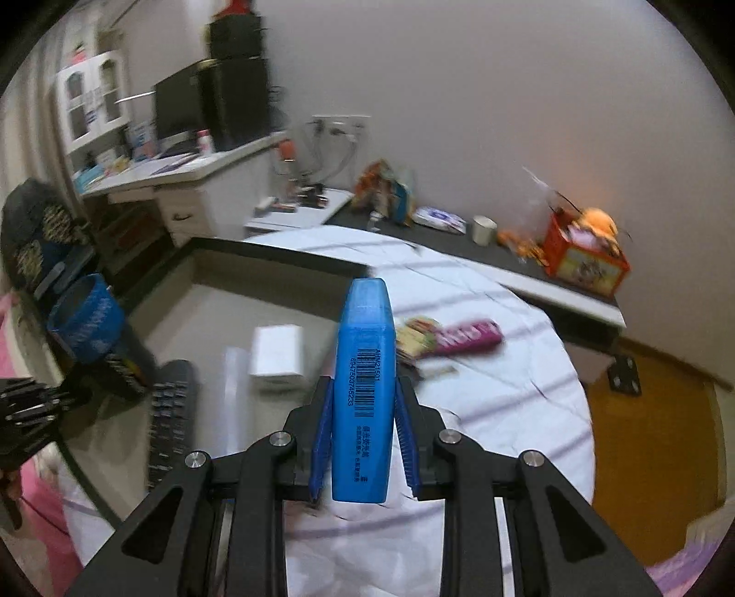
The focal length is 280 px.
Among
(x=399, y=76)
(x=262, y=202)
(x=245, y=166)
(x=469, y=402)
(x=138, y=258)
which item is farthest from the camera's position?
(x=138, y=258)

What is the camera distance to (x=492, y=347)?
0.813ft

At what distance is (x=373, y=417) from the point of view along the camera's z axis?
10.4 cm

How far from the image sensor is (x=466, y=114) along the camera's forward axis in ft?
2.503

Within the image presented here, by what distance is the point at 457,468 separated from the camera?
0.208 ft

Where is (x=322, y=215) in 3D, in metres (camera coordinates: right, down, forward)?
(-0.152, -0.368, 1.010)

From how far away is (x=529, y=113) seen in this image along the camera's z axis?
66.0cm

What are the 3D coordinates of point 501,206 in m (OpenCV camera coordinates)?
(0.536, -0.414, 0.945)

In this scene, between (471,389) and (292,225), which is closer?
(471,389)

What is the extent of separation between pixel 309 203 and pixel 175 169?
1.831ft

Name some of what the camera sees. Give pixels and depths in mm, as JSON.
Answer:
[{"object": "blue highlighter", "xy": [363, 391], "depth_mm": 109}]

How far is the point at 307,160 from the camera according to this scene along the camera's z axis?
1.115 m

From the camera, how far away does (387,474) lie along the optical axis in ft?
0.314

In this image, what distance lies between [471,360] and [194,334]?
10.97 inches

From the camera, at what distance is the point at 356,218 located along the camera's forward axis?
1065 millimetres

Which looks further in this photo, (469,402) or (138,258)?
(138,258)

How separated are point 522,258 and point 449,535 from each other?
105.7cm

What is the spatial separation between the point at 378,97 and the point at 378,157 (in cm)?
25.7
